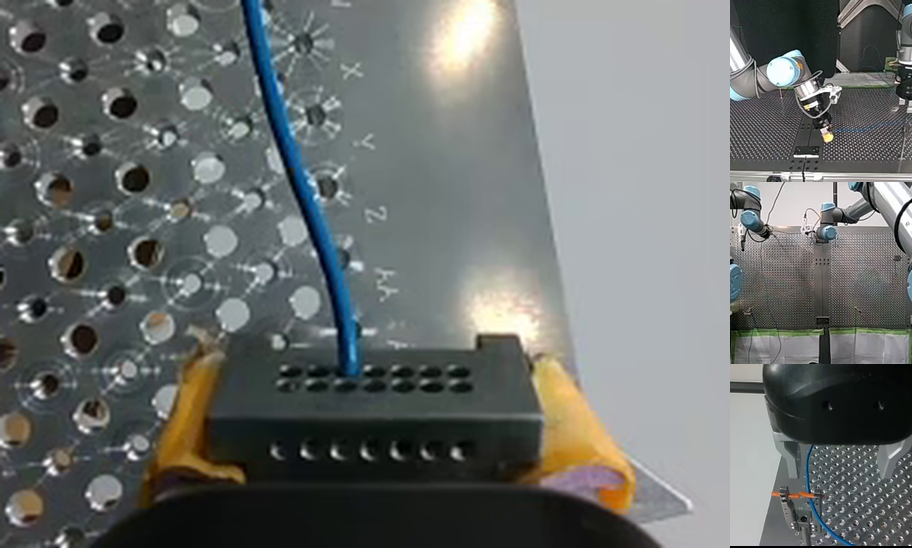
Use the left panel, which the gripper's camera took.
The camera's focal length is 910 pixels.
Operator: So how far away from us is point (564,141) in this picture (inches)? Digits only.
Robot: 10.4
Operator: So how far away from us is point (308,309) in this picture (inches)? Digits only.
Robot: 9.7
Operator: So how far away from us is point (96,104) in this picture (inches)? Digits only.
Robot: 9.4
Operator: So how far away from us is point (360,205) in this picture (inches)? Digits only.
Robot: 9.8
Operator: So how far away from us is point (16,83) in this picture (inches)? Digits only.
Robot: 9.3
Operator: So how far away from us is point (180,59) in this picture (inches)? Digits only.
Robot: 9.6
